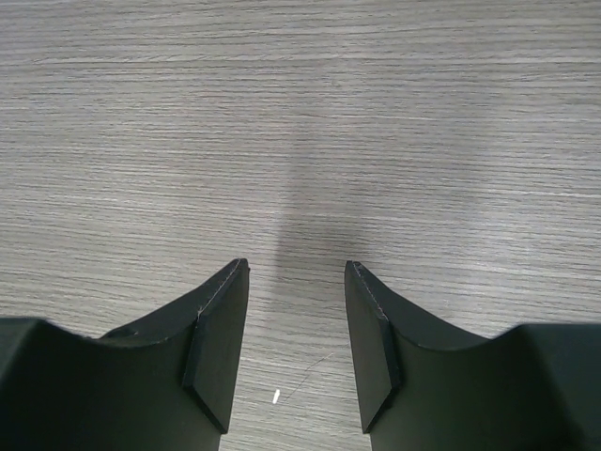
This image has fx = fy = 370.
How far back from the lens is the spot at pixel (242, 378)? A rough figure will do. About 21 centimeters
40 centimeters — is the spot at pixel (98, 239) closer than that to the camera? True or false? True
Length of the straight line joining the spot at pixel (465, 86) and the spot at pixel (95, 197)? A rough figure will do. About 22 centimeters
